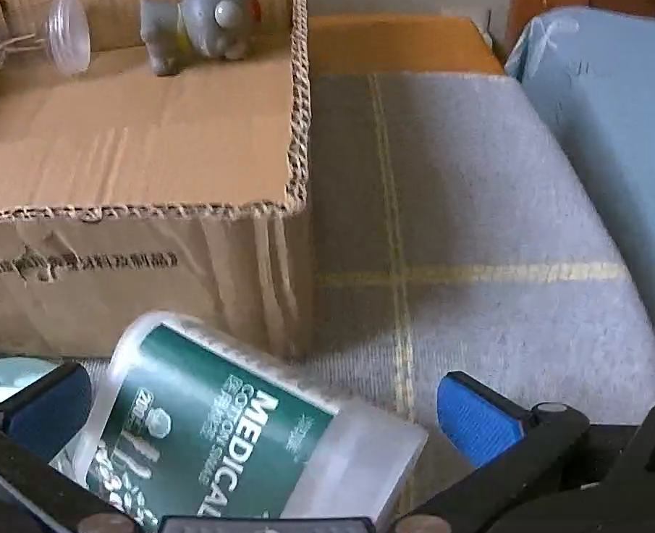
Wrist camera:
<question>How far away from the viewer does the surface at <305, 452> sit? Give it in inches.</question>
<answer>4.7in</answer>
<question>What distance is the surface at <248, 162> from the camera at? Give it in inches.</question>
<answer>9.6in</answer>
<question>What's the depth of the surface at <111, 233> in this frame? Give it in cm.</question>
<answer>13.8cm</answer>
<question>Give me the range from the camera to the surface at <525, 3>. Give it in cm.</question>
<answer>65.8cm</answer>
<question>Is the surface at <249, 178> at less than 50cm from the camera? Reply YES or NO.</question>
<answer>YES</answer>
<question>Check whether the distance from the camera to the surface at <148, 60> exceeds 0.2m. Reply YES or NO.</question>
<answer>YES</answer>
